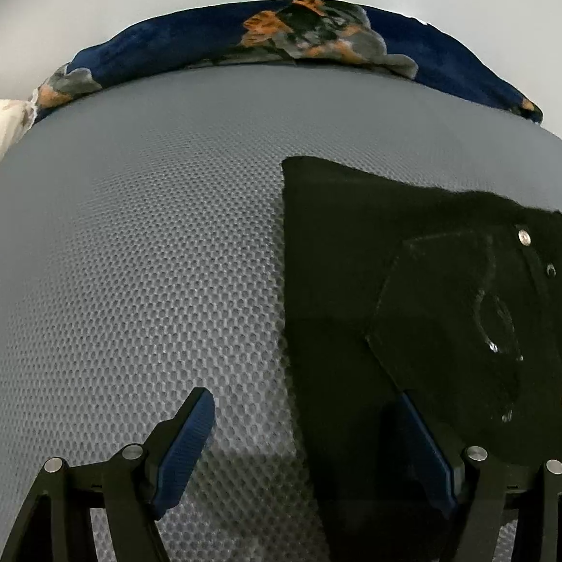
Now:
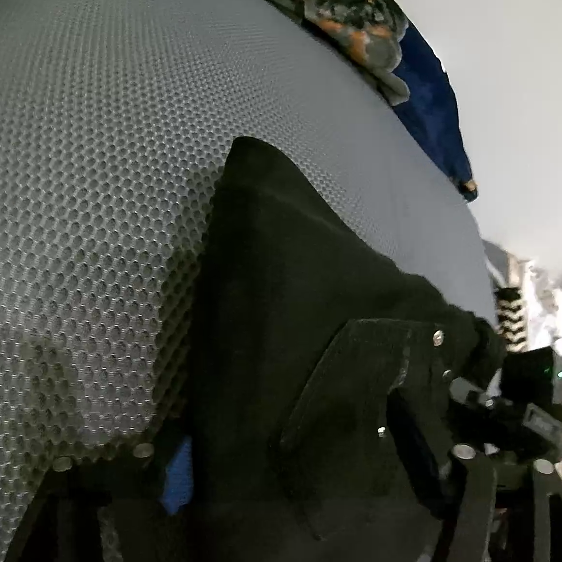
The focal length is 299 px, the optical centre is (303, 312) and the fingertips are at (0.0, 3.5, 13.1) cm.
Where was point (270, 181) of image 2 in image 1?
[302, 175]
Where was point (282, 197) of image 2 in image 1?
[314, 181]
